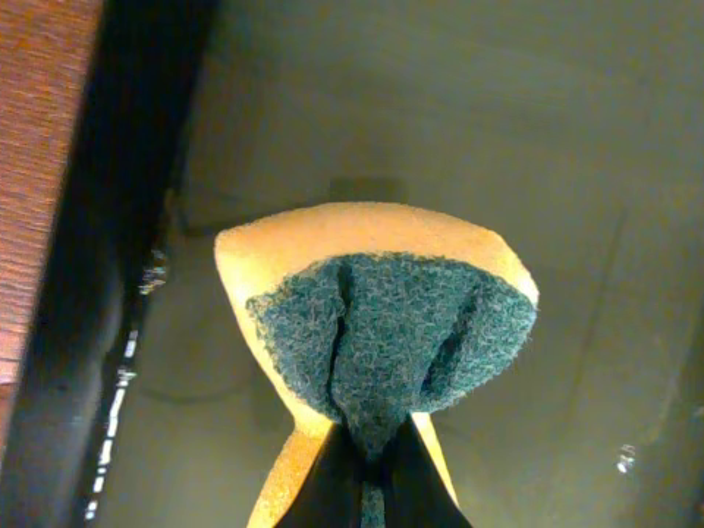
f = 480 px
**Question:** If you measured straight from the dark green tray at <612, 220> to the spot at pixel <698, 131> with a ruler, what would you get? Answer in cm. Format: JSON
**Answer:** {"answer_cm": 3.5}

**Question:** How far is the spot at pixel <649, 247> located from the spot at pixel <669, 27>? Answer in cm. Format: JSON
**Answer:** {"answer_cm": 6.1}

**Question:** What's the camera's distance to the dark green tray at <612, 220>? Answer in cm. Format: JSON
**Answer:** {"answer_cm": 13.1}

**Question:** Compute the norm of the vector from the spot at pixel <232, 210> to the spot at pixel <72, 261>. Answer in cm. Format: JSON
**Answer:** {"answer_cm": 4.2}

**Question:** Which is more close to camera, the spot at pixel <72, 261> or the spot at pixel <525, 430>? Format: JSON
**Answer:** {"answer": "spot at pixel <72, 261>"}

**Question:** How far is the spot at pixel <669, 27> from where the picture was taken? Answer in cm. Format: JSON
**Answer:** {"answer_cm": 12.6}

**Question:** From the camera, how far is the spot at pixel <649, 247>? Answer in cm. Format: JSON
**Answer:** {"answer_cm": 13.2}

